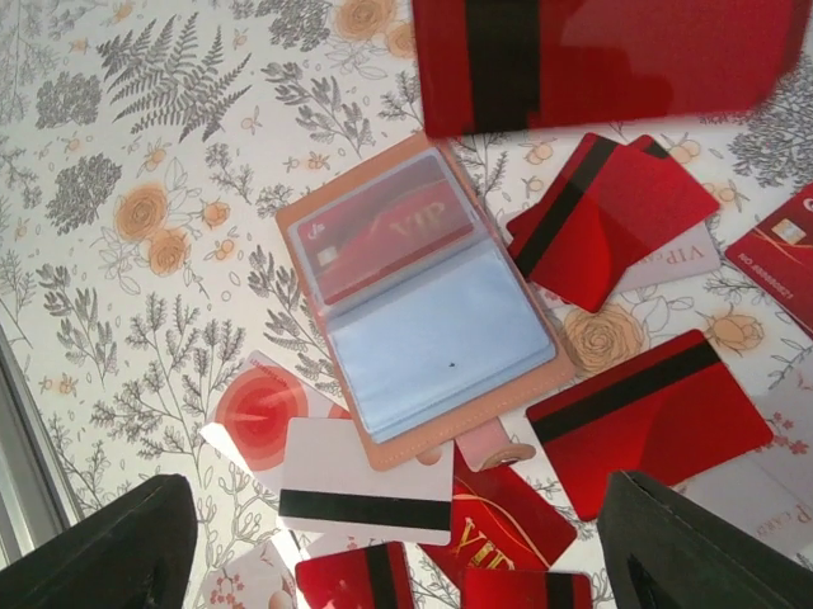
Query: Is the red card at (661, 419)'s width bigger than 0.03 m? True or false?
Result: true
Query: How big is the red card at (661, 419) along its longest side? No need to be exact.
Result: Probably 0.08 m.
